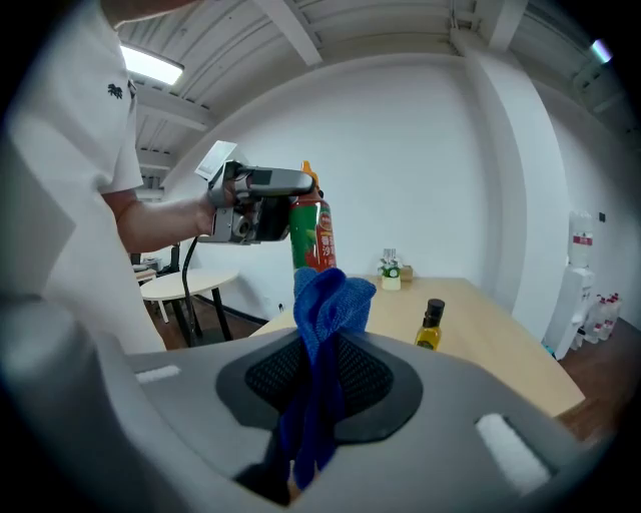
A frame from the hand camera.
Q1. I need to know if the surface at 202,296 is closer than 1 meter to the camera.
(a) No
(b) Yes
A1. a

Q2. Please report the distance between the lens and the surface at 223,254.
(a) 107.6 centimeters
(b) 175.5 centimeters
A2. b

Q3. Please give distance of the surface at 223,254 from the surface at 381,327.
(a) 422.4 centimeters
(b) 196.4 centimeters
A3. b

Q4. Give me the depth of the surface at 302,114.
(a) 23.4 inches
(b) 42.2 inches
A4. b

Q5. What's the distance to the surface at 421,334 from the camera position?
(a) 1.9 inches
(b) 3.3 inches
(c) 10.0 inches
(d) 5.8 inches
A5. c

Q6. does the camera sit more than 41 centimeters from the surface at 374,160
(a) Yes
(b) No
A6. a

